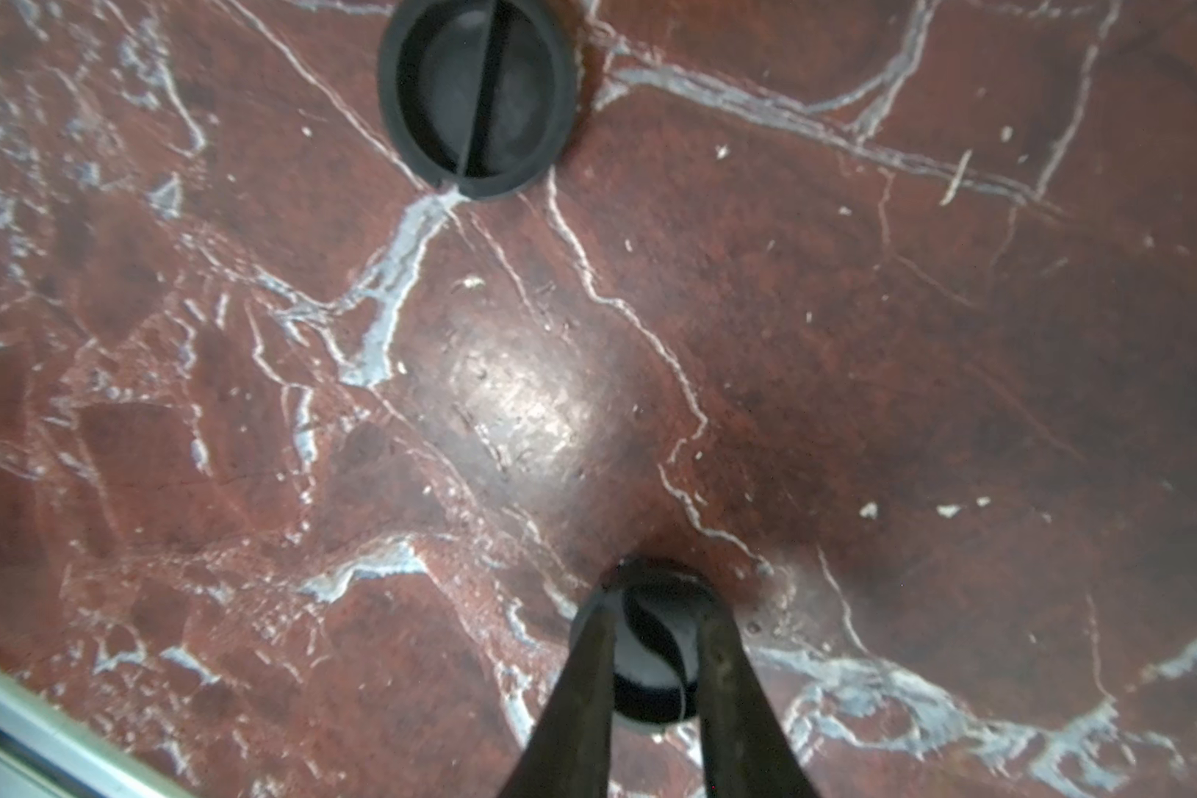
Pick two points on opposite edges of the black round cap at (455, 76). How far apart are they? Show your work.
Real size ≈ 3.6 cm
Edge pixels: (379, 51), (574, 116)
Size in pixels = √((574 - 379)² + (116 - 51)²) = 206 px
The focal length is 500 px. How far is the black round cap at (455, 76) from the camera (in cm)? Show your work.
Distance = focal length × real size / size in pixels = 500 × 3.6 / 206 = 8.7 cm
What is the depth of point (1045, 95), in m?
0.085
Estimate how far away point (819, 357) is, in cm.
9.6
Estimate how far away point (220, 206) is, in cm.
10.1
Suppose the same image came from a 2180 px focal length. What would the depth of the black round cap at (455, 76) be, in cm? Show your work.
Distance = focal length × real size / size in pixels = 2180 × 3.6 / 206 = 38.1 cm
